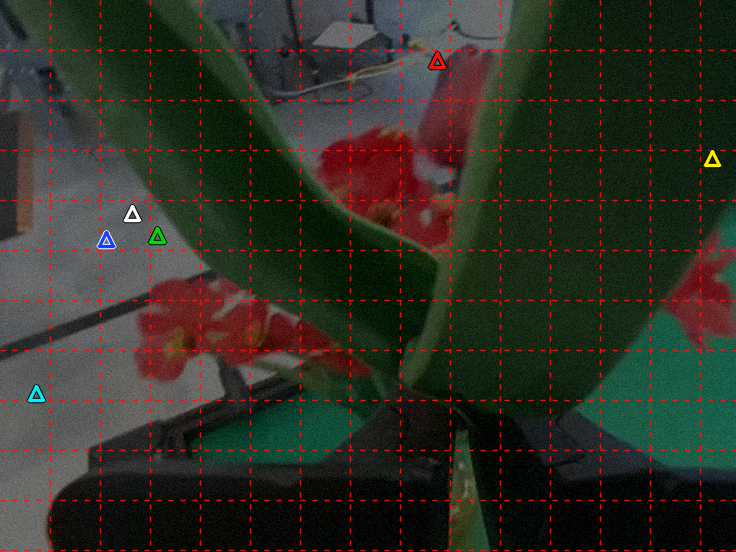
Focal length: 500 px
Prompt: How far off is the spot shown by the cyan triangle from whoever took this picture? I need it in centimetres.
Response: 159 cm

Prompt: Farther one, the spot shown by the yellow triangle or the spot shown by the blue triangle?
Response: the spot shown by the blue triangle

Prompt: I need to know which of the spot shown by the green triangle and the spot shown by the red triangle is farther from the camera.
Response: the spot shown by the red triangle

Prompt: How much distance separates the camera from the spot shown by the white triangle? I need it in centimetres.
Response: 225 cm

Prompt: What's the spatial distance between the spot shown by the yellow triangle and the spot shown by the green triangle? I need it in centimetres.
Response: 225 cm

